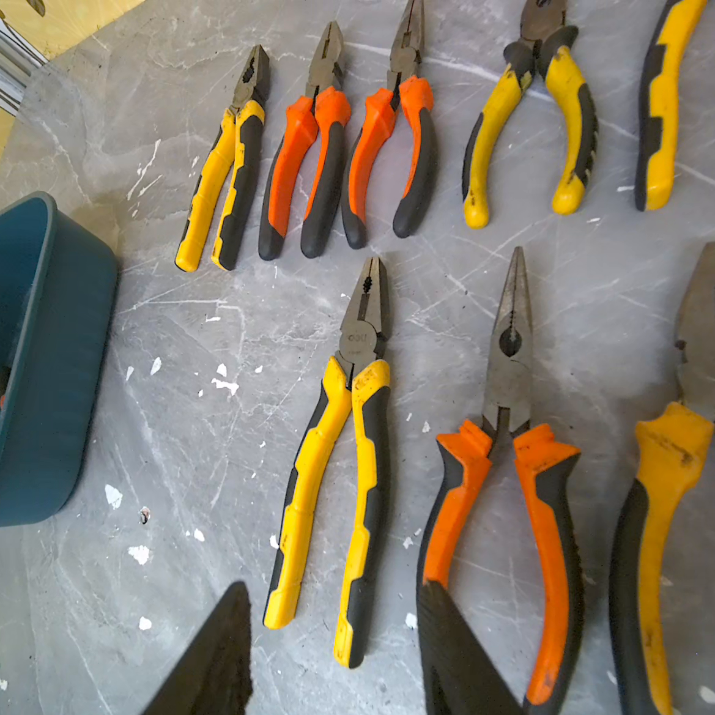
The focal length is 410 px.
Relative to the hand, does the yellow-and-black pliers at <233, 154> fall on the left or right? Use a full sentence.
For alignment with the yellow-and-black pliers at <233, 154>, the direction of travel is left.
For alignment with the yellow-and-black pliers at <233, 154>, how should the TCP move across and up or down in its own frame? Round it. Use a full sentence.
The alignment correction needed for the yellow-and-black pliers at <233, 154> in gripper coordinates is 7 centimeters left and 8 centimeters up.
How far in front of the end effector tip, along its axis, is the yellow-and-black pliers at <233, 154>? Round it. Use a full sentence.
The forward distance from the fingertips along the tool axis to the yellow-and-black pliers at <233, 154> is 29 centimeters.
